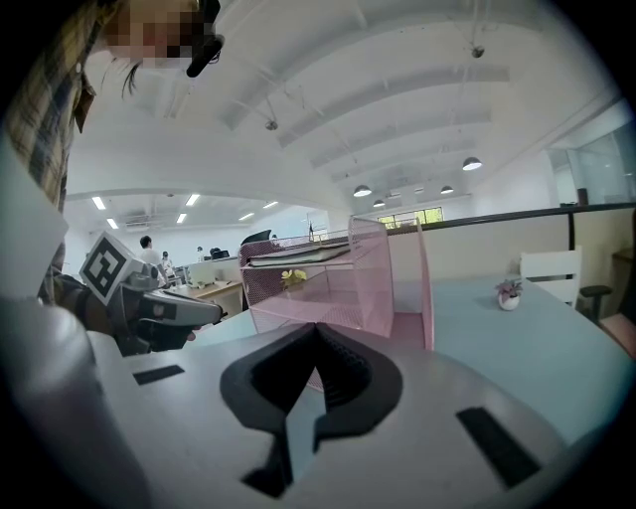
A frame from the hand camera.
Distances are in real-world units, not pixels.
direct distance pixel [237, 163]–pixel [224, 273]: 2.27 m
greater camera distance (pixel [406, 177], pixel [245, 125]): pixel [406, 177]
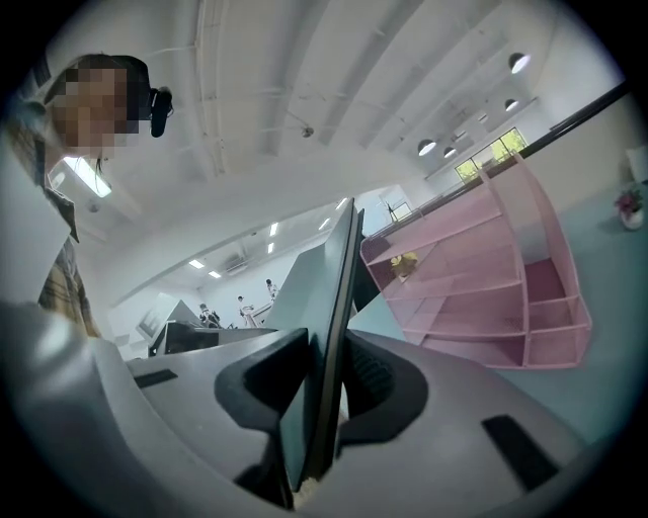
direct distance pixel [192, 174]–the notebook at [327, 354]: 3.25 m
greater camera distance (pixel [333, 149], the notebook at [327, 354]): pixel [333, 149]
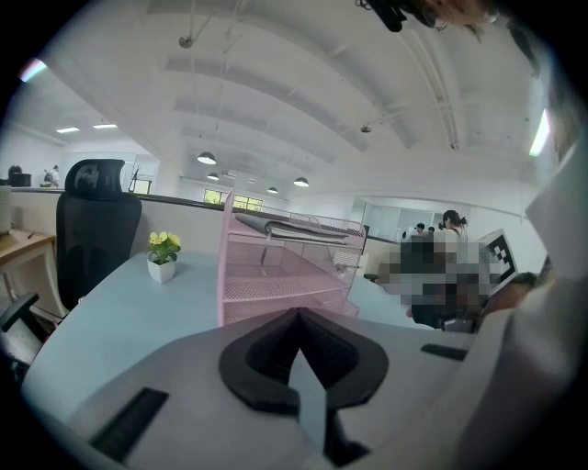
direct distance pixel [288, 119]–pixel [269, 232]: 3.99 m
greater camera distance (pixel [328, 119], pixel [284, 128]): pixel [284, 128]
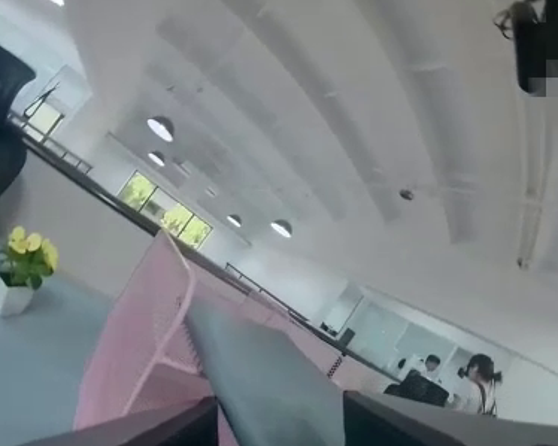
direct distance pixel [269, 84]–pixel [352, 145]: 1.55 m
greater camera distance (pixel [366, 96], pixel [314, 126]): pixel [314, 126]
